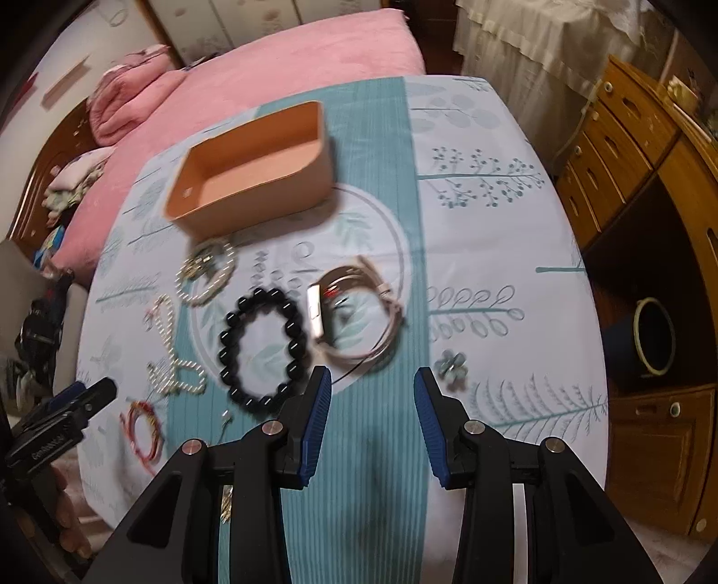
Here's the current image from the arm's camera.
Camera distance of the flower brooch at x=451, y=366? Close to 16.5 cm.
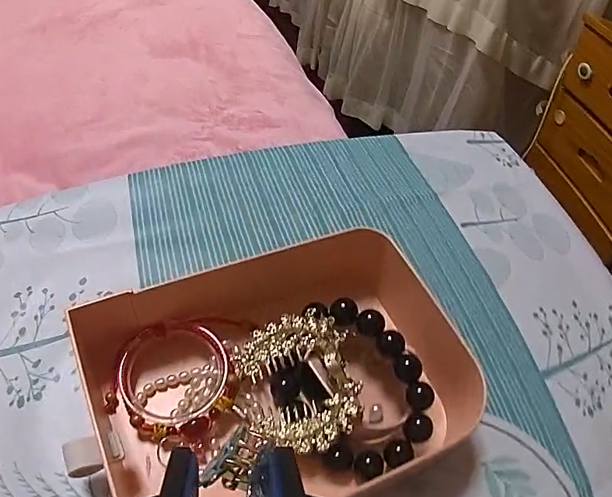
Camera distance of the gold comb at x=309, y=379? Close to 22.9 cm.
